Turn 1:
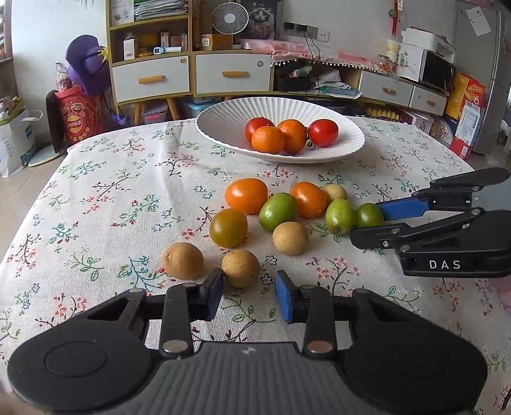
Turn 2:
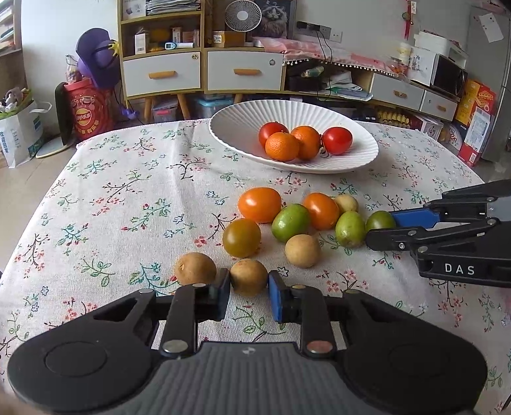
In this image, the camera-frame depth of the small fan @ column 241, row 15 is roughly 0.920 m.
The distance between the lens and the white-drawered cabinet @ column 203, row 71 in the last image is 0.977 m.
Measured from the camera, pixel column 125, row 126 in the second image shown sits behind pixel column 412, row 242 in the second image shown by 0.985 m.
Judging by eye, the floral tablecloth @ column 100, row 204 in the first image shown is 0.216 m from the camera.
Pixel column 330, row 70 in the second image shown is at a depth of 1.113 m.
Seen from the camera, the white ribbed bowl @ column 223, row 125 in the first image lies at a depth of 0.305 m.
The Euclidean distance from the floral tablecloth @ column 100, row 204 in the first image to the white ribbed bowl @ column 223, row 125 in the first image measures 0.179 m.
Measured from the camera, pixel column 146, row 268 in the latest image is 0.168 m away.
